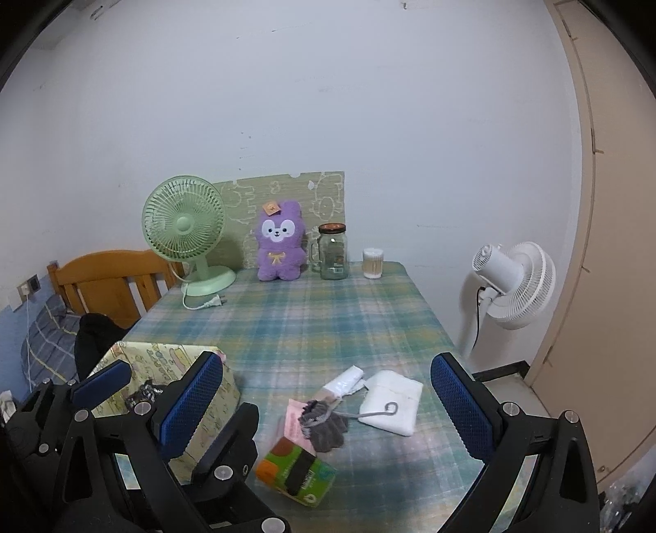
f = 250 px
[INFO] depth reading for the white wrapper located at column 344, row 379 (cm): 34.4
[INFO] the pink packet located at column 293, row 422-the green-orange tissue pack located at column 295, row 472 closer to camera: green-orange tissue pack
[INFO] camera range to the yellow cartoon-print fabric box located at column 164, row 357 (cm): 29.4
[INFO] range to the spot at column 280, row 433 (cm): 27.8
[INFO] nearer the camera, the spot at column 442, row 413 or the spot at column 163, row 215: spot at column 442, row 413
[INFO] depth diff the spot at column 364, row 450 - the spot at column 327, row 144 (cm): -38.4
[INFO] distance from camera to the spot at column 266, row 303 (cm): 58.1
